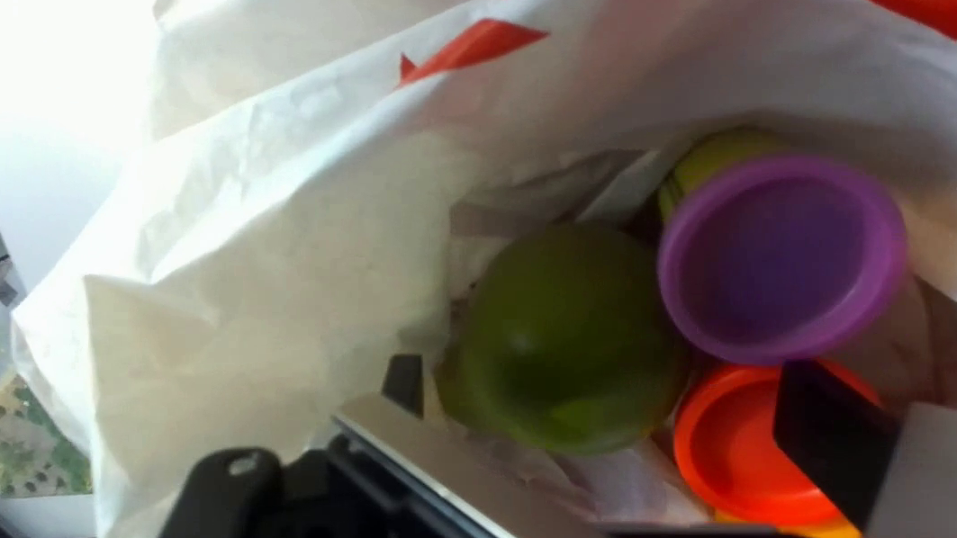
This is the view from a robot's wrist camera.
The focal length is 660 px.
<question>How much jaw opening does the round green fruit near [577, 336] require? Tell me briefly.</question>
<answer>Width-wise, the round green fruit near [577, 336] comes in at 59mm.</answer>
<question>what depth is the purple-lidded tub near [779, 260] at
Use a full sentence.</question>
<answer>The range from the camera to the purple-lidded tub near [779, 260] is 143mm.</answer>
<question>Which is at a greater distance from the camera, the crinkled white bag near [275, 256] or the round green fruit near [577, 336]? Use a full sentence.</question>
<answer>Given the crinkled white bag near [275, 256] and the round green fruit near [577, 336], the farther one from the lens is the round green fruit.</answer>
<question>Any idea how far the round green fruit near [577, 336] is from the purple-lidded tub near [779, 260]? Use a full sentence.</question>
<answer>A straight line from the round green fruit near [577, 336] to the purple-lidded tub near [779, 260] would be 47mm long.</answer>
<question>What's the camera depth reading for the orange-lidded tub near [748, 451]? Use a full sentence.</question>
<answer>From the viewpoint of this photo, the orange-lidded tub near [748, 451] is 173mm away.</answer>
<question>What's the 3D distance the orange-lidded tub near [748, 451] to the crinkled white bag near [275, 256]? Use a full sentence.</question>
<answer>Between the orange-lidded tub near [748, 451] and the crinkled white bag near [275, 256], the distance is 129mm.</answer>
